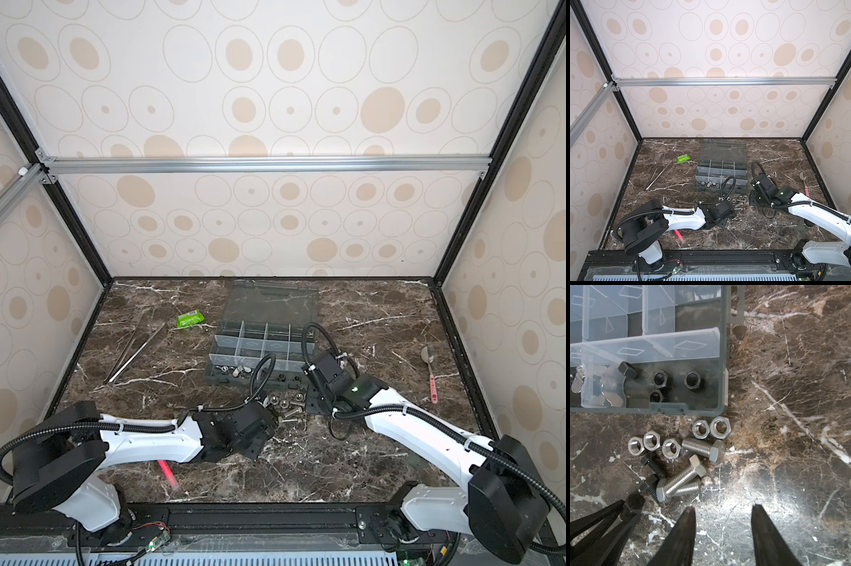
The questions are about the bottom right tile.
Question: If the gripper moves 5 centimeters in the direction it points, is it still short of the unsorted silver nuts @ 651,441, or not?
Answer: yep

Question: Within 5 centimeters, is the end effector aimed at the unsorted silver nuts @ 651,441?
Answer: nope

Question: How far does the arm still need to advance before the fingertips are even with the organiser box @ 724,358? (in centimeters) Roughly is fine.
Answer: about 9 centimeters

